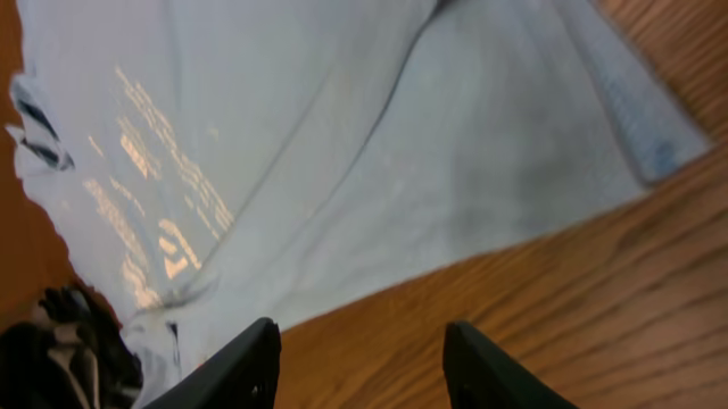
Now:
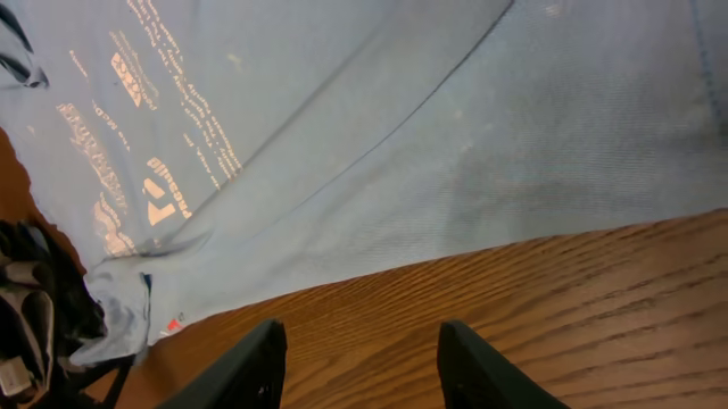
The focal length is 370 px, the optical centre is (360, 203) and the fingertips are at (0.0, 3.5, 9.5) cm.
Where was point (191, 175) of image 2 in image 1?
[196, 231]
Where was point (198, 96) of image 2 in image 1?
[191, 164]
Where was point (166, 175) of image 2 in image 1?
[176, 233]
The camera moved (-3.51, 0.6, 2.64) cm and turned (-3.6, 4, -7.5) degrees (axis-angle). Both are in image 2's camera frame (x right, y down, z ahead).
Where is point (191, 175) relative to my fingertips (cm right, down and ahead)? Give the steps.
Match in image 1: (196, 231)
Lens distortion: small
With the camera's turn undone = (196, 231) rotated by (3.6, -4, 7.5) degrees = (163, 184)
Shift in x = 163 - 191 = -28 px
Pixels from centre = 163 - 360 = -197 px
Depth = (focal length * move right - pixels from centre * move ahead) / shift = (370 * (-3.51) - (-197) * 2.64) / (-28) = (-1298.7 - (-520.08)) / (-28) = -778.62 / (-28) = 27.8 cm
Right of the camera = (x - centre x) * depth / focal length = (191 - 360) * 27.8 / 370 = -12.7 cm
Down from the camera = (y - centre y) * depth / focal length = (175 - 203) * 27.8 / 370 = -2.1 cm
Offset = (right, down, depth) - fingertips = (-12.7, -2.1, 27.8) - (0.0, 3.5, 9.5) = (-12.7, -5.6, 18.3) cm
Is that point where the fingertips would close? no
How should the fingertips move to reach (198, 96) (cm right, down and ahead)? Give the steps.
Match in image 1: (191, 164)
Lens distortion: small
With the camera's turn undone = (191, 164) rotated by (3.6, -4, 7.5) degrees = (165, 114)
Shift in x = 165 - 198 = -33 px
Pixels from centre = 165 - 360 = -195 px
Depth = (focal length * move right - pixels from centre * move ahead) / shift = (370 * (-3.51) - (-195) * 2.64) / (-33) = (-1298.7 - (-514.8)) / (-33) = -783.9 / (-33) = 23.8 cm
Right of the camera = (x - centre x) * depth / focal length = (198 - 360) * 23.8 / 370 = -10.4 cm
Down from the camera = (y - centre y) * depth / focal length = (96 - 203) * 23.8 / 370 = -6.9 cm
Offset = (right, down, depth) - fingertips = (-10.4, -6.9, 23.8) - (0.0, 3.5, 9.5) = (-10.4, -10.4, 14.3) cm
Is that point where the fingertips would close? no
